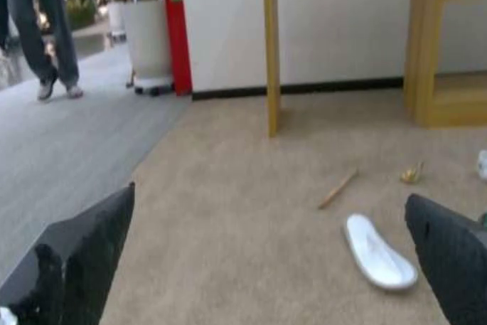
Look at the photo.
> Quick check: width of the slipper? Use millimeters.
~92 mm.
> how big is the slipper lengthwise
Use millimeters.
~226 mm.
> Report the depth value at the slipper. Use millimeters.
~798 mm.
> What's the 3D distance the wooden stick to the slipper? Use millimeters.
~345 mm.
